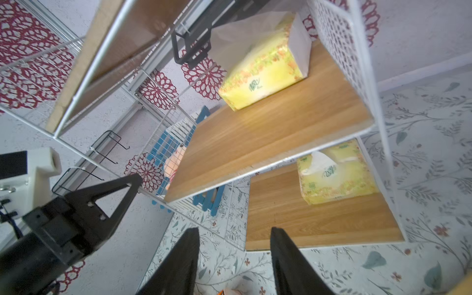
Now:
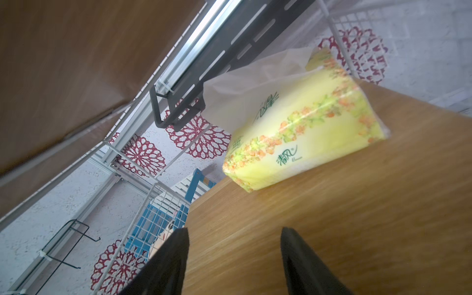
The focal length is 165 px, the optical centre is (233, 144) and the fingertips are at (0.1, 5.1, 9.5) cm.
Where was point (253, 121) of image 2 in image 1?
[239, 61]
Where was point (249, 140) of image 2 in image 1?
[234, 73]
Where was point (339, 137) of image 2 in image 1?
[280, 74]
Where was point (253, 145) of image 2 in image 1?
[236, 76]
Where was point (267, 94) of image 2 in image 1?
[249, 43]
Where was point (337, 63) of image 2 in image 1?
[290, 28]
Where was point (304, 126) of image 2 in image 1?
[262, 65]
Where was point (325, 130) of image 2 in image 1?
[272, 69]
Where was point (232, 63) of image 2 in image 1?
[239, 13]
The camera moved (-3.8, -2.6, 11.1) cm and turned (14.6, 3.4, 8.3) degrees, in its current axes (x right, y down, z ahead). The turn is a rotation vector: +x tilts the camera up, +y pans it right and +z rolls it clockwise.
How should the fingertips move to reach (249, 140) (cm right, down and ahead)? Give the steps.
In image 1: (234, 73)
Lens distortion: small
With the camera's turn undone = (234, 73) rotated by (-14.6, -3.4, -8.3) degrees = (218, 120)
Shift in x = 218 - 249 = -31 px
Pixels from centre = 218 - 233 = -15 px
Depth = (focal length · move right - pixels from centre · move ahead) / shift = (165 · (-3.8) - (-15) · 11.1) / (-31) = (-627 - (-166.5)) / (-31) = -460.5 / (-31) = 14.9 cm
Right of the camera = (x - centre x) · depth / focal length = (249 - 233) · 14.9 / 165 = 1.4 cm
Down from the camera = (y - centre y) · depth / focal length = (140 - 144) · 14.9 / 165 = -0.4 cm
Offset = (right, down, depth) - fingertips = (1.4, -0.4, 14.9) - (0.1, 5.1, 9.5) = (1.3, -5.5, 5.4) cm
Between the fingers? no
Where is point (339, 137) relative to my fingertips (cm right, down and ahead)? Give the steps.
In image 1: (280, 74)
Lens distortion: small
With the camera's turn undone = (280, 74) rotated by (-14.6, -3.4, -8.3) degrees = (260, 115)
Shift in x = 260 - 339 = -79 px
Pixels from centre = 260 - 233 = 27 px
Depth = (focal length · move right - pixels from centre · move ahead) / shift = (165 · (-3.8) - 27 · 11.1) / (-79) = (-627 - 299.7) / (-79) = -926.7 / (-79) = 11.7 cm
Right of the camera = (x - centre x) · depth / focal length = (339 - 233) · 11.7 / 165 = 7.5 cm
Down from the camera = (y - centre y) · depth / focal length = (137 - 144) · 11.7 / 165 = -0.5 cm
Offset = (right, down, depth) - fingertips = (7.5, -0.5, 11.7) - (0.1, 5.1, 9.5) = (7.4, -5.6, 2.2) cm
Between the fingers? no
